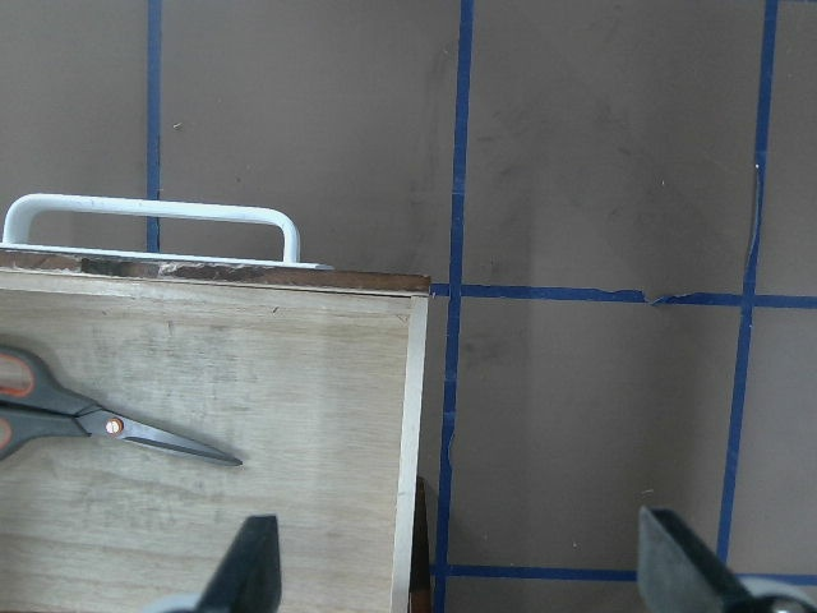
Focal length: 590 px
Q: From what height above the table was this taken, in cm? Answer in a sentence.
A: The lens's height over the table is 47.5cm.
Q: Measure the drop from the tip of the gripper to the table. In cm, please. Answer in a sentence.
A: The tool tip's height over the table is 32.1cm.
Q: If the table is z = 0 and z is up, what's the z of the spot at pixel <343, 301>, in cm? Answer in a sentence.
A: Measured up from the table, the spot at pixel <343, 301> is at 14.8cm.
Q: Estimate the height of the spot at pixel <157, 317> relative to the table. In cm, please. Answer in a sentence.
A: Measured up from the table, the spot at pixel <157, 317> is at 10.9cm.
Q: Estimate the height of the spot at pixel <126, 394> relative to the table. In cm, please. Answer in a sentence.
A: Relative to the table, the height of the spot at pixel <126, 394> is 11.6cm.
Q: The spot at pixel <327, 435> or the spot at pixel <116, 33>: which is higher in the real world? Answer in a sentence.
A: Of the spot at pixel <327, 435> and the spot at pixel <116, 33>, the spot at pixel <327, 435> is higher.
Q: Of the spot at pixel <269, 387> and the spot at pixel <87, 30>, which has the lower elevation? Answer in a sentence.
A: The one that's lower is the spot at pixel <87, 30>.
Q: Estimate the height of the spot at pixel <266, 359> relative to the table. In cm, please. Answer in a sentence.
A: Measured up from the table, the spot at pixel <266, 359> is at 11.2cm.
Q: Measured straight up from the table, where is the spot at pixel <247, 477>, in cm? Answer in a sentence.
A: Measured up from the table, the spot at pixel <247, 477> is at 12.1cm.
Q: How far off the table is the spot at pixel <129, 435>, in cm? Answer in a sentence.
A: Measured up from the table, the spot at pixel <129, 435> is at 12.1cm.
